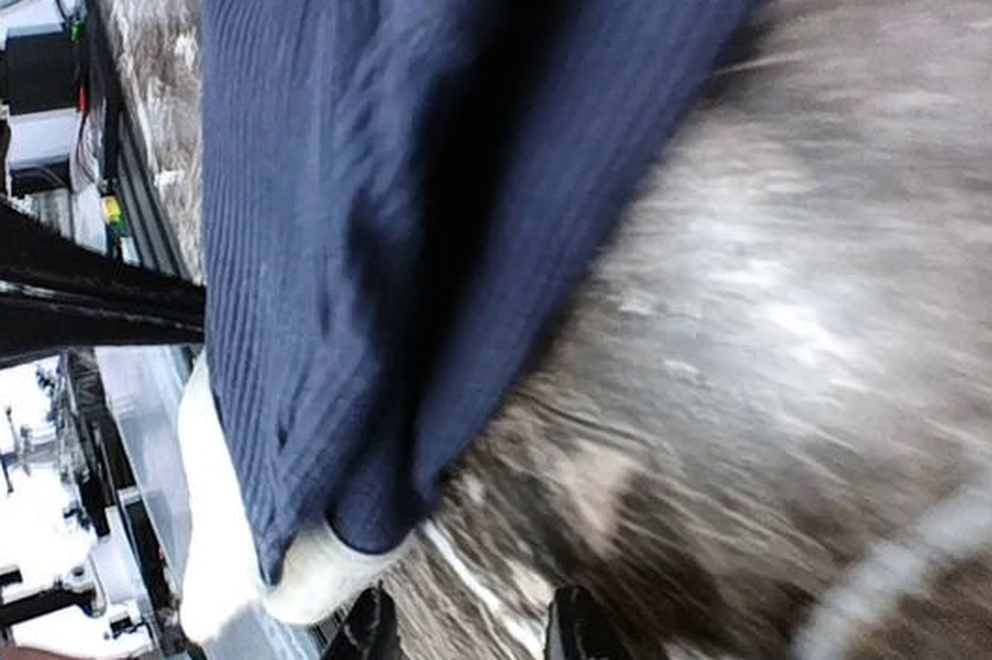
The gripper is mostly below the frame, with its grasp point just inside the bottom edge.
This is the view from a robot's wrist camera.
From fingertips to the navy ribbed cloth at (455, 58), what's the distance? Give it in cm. 8.5 centimeters.
